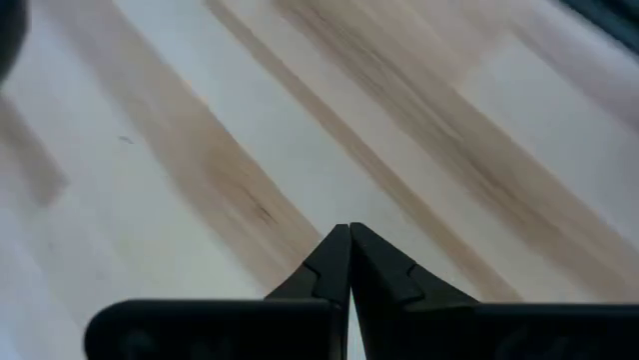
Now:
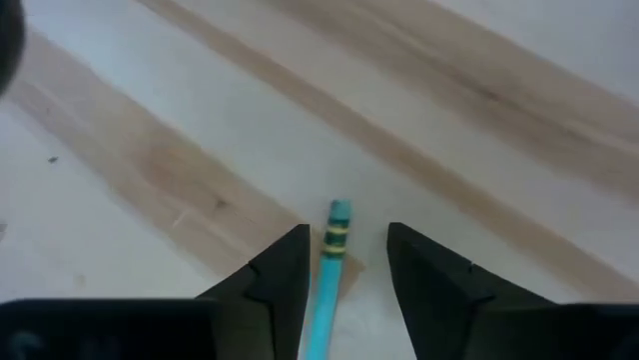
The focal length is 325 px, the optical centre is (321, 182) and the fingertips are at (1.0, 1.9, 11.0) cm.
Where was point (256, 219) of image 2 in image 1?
[283, 227]
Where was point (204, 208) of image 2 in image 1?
[244, 210]
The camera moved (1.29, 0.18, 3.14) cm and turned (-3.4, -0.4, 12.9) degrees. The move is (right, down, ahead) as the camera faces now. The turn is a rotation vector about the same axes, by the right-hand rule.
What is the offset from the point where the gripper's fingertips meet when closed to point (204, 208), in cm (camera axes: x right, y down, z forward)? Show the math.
Same point in image 1: (244, 210)
Lens distortion: small
With the camera's turn undone = (244, 210) rotated by (3.4, 0.4, -12.9) degrees = (253, 207)
Parallax in x = 253 - 204 = 49 px
Pixels from centre = 253 - 321 = -68 px
Depth = (focal length * move right - pixels from centre * move ahead) / parallax = (325 * 1.29 - (-68) * 3.14) / 49 = (419.25 - (-213.52)) / 49 = 632.77 / 49 = 12.9 cm
Right of the camera = (x - centre x) * depth / focal length = (204 - 321) * 12.9 / 325 = -4.6 cm
Down from the camera = (y - centre y) * depth / focal length = (208 - 182) * 12.9 / 325 = 1.0 cm
From the fingertips = (right, down, depth) - fingertips = (-4.6, 1.0, 12.9) - (1.0, 1.9, 11.0) = (-5.6, -0.9, 1.9) cm
Is that point where the fingertips would close? no
